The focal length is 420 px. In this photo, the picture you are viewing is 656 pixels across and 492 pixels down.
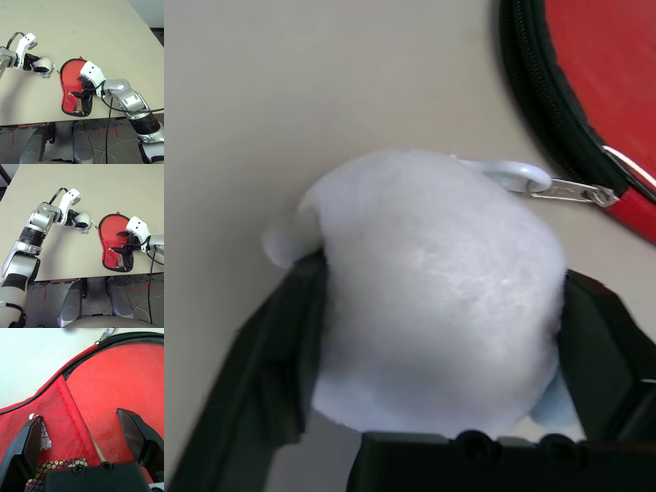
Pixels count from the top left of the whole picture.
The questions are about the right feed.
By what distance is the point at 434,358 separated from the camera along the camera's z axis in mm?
104

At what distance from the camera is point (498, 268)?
11.0 centimetres

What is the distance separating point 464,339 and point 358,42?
133 millimetres

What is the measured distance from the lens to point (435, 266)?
0.347 feet

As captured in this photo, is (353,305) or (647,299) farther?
(647,299)

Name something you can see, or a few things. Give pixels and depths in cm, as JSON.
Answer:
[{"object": "pale pouch", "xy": [438, 290], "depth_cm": 10.4}]

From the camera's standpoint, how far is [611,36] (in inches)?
7.23

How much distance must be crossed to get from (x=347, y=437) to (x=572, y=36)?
0.184m

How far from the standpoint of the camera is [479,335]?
10.5cm

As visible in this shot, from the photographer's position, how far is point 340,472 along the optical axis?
0.140 m

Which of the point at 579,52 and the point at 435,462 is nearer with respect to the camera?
the point at 435,462

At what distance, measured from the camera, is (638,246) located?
176 millimetres

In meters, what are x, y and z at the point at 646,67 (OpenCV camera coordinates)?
(0.104, -0.079, 0.184)

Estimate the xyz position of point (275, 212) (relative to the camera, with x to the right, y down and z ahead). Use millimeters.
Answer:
(-49, -12, 153)

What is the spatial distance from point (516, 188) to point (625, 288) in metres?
0.062

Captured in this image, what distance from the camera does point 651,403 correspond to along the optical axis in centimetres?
7.9

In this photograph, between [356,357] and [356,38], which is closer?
[356,357]

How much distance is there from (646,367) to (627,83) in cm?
14.4
